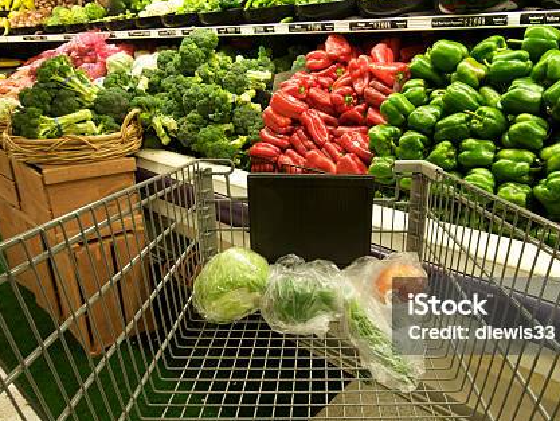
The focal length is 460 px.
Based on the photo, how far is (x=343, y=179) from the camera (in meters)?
1.27

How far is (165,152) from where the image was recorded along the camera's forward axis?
8.08ft

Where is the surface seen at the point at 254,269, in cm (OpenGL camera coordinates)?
(-7, -17, -130)

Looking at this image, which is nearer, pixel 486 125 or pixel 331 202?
pixel 331 202

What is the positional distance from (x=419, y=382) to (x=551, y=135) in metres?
1.06

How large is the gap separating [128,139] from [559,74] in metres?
1.86

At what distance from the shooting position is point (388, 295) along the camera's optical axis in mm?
1207

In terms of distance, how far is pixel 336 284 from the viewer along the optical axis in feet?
4.15

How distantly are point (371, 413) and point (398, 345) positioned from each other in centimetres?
36

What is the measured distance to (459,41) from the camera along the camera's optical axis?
89.1 inches

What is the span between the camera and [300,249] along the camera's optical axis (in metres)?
1.38

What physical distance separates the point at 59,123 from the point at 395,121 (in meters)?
1.51

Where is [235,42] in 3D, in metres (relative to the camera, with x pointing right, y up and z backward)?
(-0.32, 1.26, -3.51)

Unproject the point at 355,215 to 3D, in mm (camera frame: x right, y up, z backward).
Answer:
(220, -16, -1312)

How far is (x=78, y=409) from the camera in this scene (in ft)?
5.81

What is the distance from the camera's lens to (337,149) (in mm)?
2264

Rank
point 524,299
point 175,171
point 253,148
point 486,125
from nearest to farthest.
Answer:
point 524,299
point 175,171
point 486,125
point 253,148

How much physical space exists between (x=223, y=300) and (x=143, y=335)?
130cm

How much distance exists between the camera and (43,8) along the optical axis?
509 cm

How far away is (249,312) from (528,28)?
1.55m

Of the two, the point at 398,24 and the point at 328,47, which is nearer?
the point at 398,24

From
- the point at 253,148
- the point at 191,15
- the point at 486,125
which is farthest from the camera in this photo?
the point at 191,15
